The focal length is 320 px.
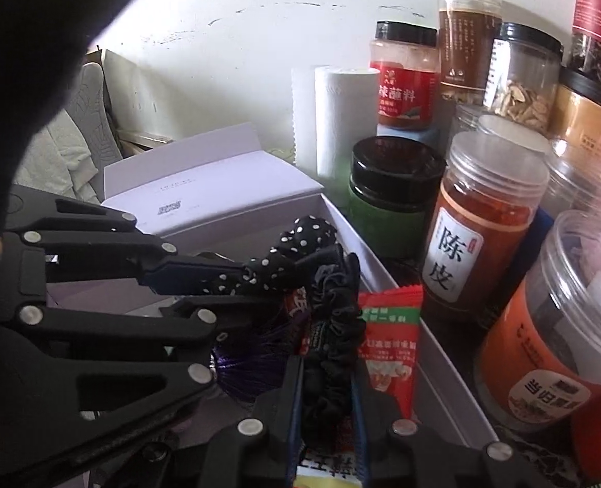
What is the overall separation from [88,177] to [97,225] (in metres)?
0.759

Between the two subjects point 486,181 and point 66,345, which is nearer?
point 66,345

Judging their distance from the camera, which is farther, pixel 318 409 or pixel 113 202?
pixel 113 202

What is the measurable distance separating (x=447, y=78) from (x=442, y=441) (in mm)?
287

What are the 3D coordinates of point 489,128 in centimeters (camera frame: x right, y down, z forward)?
(12.4, -8.2, 17.5)

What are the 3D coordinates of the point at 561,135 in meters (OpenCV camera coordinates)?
(0.203, -0.096, 0.177)

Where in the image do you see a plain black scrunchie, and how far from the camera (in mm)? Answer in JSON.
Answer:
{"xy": [331, 334], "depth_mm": 113}

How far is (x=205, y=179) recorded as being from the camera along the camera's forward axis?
1.000ft

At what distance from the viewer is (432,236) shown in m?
0.190

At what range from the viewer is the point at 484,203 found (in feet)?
0.479

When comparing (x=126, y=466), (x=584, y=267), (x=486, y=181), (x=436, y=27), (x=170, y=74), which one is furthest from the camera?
(x=170, y=74)

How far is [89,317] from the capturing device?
7.4cm

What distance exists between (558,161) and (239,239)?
0.718 feet

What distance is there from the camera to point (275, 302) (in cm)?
14.6

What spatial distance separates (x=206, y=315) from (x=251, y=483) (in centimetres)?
6.3

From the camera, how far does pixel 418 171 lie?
0.682ft

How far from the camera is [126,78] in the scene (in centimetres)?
73.3

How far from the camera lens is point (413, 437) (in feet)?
0.213
